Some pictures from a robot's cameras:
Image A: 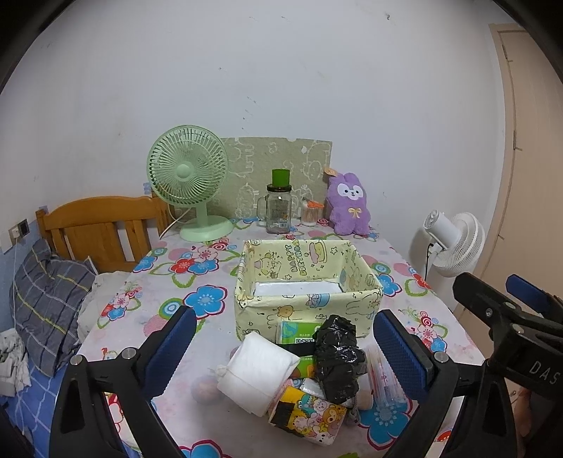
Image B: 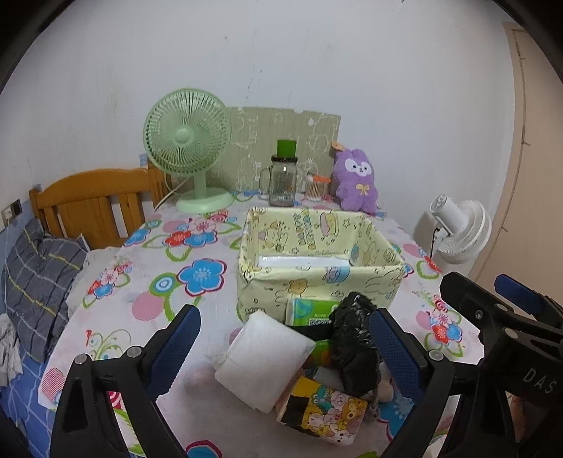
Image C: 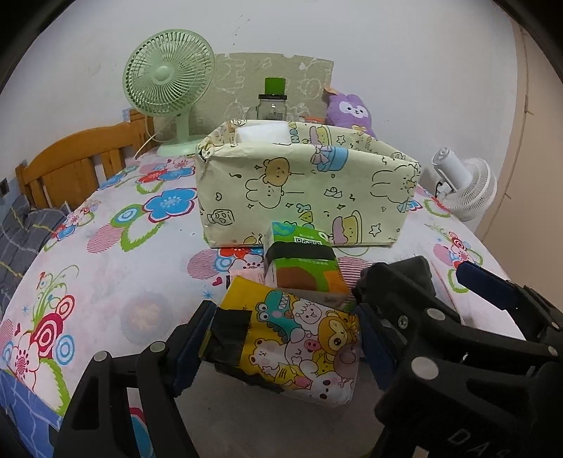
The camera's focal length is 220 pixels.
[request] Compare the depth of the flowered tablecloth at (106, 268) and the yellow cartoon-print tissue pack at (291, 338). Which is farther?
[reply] flowered tablecloth
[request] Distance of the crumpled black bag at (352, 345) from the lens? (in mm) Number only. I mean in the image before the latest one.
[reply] 175
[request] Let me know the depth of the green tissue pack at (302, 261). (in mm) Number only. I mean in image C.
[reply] 148
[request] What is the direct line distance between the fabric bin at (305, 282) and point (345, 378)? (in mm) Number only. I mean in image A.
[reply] 229
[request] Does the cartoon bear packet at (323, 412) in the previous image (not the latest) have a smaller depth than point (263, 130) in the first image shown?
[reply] yes
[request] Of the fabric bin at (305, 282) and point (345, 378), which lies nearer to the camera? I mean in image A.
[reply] point (345, 378)
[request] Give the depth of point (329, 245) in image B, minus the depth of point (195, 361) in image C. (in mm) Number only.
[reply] 291
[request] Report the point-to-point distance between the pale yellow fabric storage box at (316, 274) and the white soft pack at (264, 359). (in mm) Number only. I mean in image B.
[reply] 96
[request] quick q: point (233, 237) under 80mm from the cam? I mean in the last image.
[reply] no
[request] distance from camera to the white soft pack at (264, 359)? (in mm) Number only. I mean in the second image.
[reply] 177
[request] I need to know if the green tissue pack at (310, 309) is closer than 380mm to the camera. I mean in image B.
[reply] yes
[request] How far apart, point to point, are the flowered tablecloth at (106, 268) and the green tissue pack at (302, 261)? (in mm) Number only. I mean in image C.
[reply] 193
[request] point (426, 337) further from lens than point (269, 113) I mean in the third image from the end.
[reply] no
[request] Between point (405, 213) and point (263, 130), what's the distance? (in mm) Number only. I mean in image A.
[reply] 642
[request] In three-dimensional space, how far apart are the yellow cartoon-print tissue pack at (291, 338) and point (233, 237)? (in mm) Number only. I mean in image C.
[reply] 118
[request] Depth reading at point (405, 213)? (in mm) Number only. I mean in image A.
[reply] 797
